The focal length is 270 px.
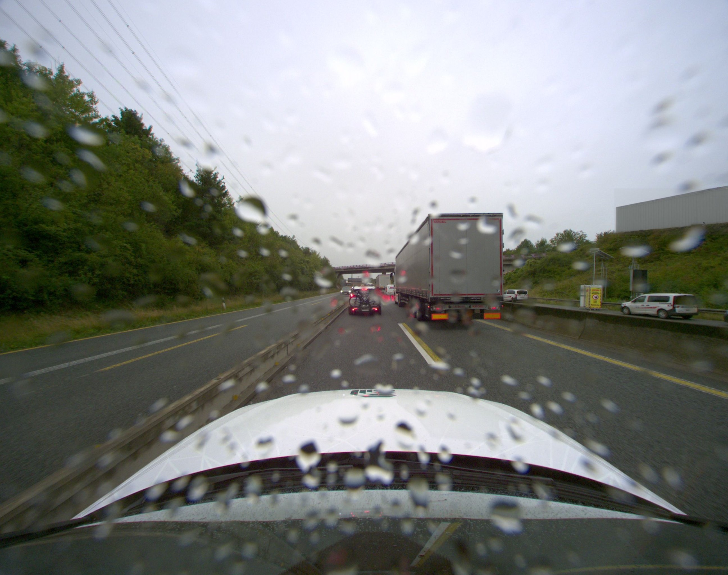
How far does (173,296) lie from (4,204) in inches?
330

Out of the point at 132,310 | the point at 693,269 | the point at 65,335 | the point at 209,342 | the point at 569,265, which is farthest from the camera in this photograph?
the point at 569,265

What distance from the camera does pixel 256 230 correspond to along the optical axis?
3954 cm

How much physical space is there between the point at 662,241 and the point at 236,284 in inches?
2027

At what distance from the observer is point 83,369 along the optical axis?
5.22 m

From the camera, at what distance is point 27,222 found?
10801mm

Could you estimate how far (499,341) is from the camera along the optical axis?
737cm

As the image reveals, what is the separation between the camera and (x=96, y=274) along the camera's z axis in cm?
1311

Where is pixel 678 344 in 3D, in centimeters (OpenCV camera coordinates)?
(612, 113, 538)

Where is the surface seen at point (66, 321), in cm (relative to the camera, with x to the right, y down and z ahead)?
(-1131, 129, 1018)

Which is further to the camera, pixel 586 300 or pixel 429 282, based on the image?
pixel 586 300

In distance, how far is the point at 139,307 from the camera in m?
14.8

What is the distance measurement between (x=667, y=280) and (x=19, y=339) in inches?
1706

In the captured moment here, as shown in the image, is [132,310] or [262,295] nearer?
[132,310]

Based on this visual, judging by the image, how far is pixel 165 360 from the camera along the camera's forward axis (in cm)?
574

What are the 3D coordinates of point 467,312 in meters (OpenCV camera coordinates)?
(4.22, 1.13, 11.67)

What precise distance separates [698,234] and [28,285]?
54.2 meters

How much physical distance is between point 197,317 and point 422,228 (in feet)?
40.1

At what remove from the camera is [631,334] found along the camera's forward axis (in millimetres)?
6356

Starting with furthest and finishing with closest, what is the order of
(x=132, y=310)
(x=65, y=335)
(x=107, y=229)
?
(x=107, y=229)
(x=132, y=310)
(x=65, y=335)

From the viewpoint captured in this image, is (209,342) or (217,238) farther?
(217,238)

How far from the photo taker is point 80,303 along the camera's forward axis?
1242cm

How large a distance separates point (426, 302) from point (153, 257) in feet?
49.7
